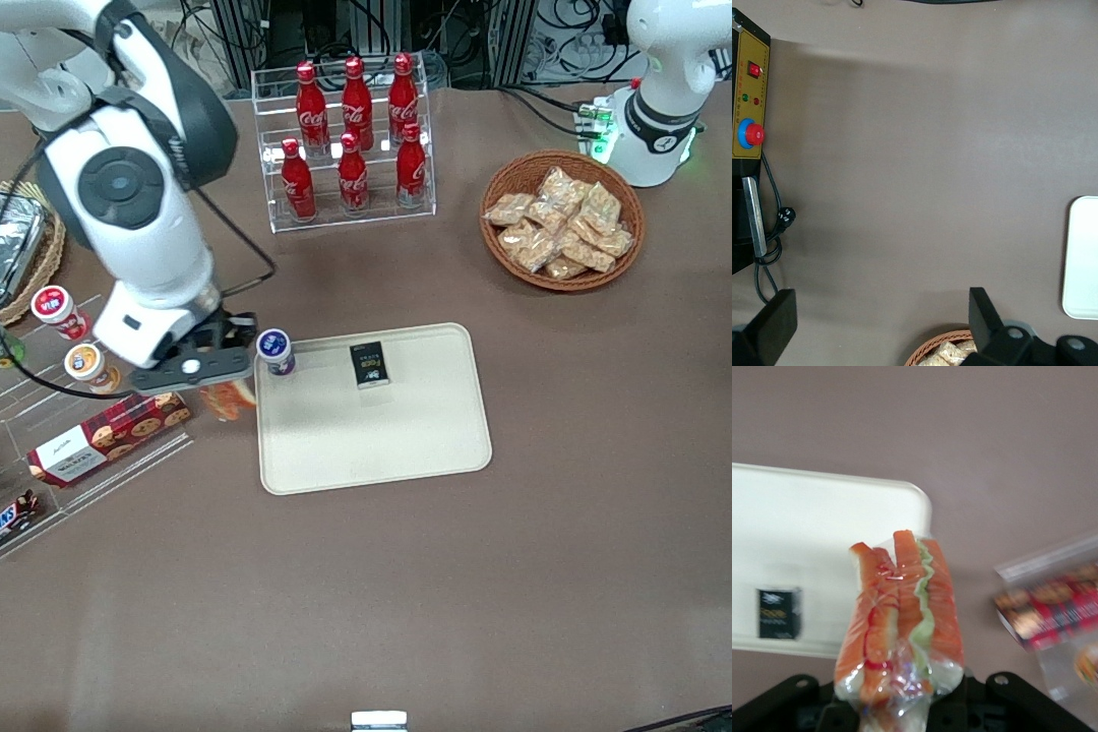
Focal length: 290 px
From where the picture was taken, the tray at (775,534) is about 0.435 m away.
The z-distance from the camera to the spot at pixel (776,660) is 0.457 m.
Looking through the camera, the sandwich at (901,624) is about 0.111 m away.
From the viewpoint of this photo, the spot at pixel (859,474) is 0.425 m away.
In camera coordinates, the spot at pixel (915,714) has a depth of 0.094 m.
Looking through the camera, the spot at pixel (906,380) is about 0.411 m away.
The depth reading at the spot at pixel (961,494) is 0.427 m.
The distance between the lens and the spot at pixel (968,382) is 0.410 m.
